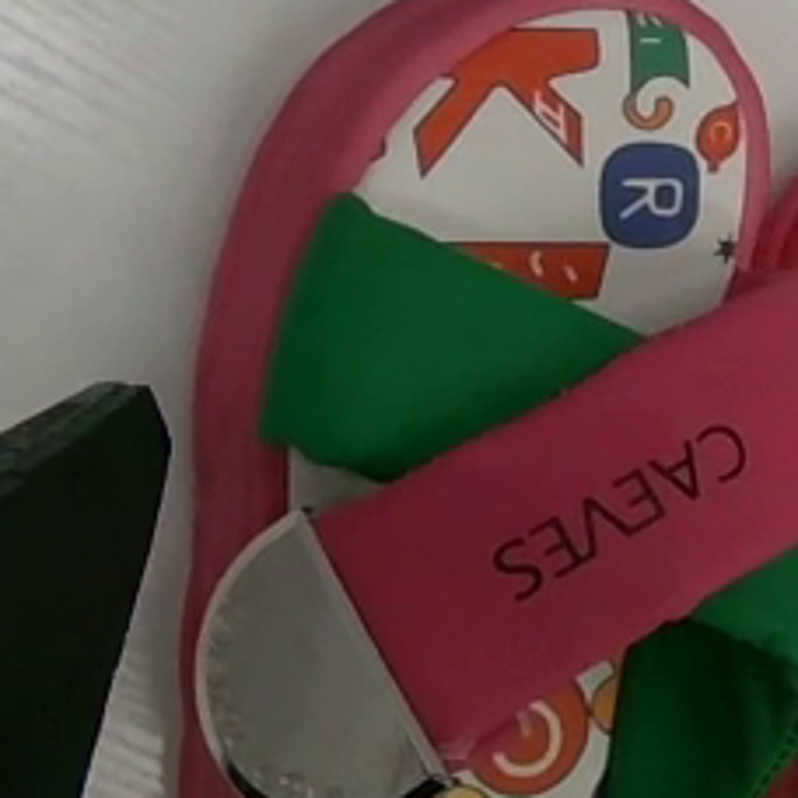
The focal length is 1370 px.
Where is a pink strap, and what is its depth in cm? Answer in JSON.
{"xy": [586, 523], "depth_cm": 22.5}
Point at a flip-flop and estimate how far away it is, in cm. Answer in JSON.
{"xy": [509, 187], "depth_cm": 26.0}
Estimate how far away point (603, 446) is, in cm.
23.0
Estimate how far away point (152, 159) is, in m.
0.26
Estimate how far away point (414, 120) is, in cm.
25.1
